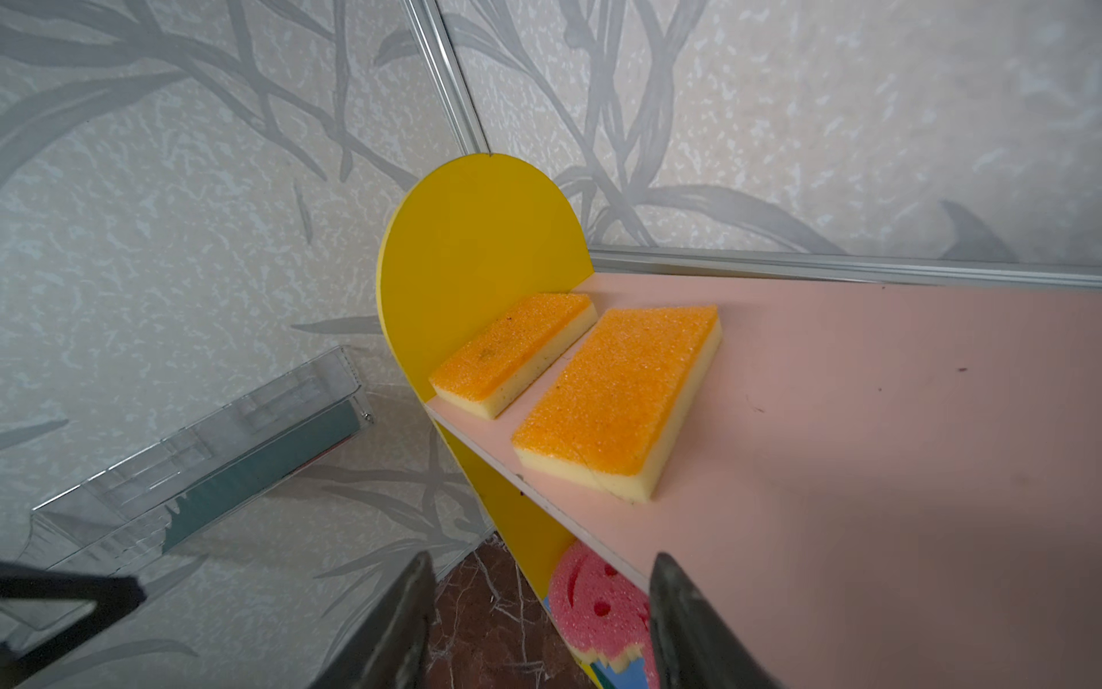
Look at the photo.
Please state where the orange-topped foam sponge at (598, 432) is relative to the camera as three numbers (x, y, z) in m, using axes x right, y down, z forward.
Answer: (0.028, 0.035, 0.172)
